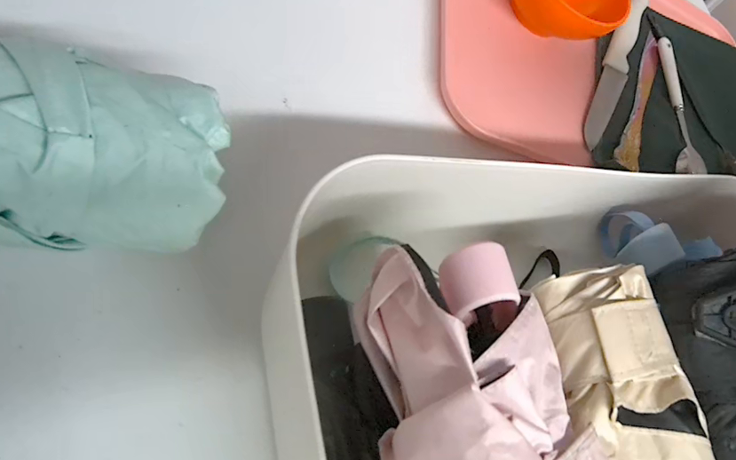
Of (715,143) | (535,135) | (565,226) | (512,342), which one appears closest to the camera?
(512,342)

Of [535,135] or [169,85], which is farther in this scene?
[535,135]

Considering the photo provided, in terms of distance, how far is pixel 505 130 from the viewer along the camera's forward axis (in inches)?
16.21

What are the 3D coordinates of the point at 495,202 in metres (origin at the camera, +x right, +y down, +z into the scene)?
(0.072, -0.014, 0.323)

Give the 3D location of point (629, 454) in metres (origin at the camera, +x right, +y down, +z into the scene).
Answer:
(0.109, 0.088, 0.234)

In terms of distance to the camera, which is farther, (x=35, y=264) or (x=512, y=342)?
(x=35, y=264)

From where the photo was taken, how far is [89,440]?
25.6cm

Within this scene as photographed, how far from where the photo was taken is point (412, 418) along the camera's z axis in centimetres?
19.0

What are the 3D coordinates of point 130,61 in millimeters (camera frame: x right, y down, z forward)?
(-112, -78, 328)

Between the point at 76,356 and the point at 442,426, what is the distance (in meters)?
0.157

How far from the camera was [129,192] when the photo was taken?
9.24 inches

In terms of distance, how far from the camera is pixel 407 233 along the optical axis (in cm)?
32.9

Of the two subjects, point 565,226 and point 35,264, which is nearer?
point 35,264

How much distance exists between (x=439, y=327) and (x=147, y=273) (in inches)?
5.96

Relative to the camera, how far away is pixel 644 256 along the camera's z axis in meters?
0.327

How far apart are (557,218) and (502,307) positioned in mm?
162

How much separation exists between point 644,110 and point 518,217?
0.723 feet

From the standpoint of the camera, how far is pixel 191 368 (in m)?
0.279

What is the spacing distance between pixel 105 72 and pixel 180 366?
0.114m

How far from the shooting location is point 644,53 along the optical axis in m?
0.519

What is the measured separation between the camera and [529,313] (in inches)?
8.61

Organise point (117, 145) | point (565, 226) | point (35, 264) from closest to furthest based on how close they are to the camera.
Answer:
point (117, 145) → point (35, 264) → point (565, 226)

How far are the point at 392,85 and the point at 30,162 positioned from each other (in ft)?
0.714
